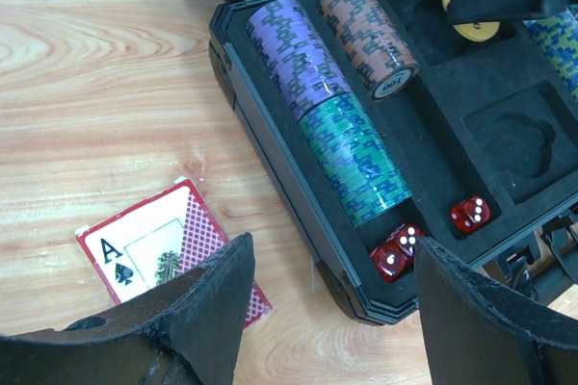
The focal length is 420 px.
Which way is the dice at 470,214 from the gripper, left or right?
Right
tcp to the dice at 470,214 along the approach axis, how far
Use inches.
~2.9in
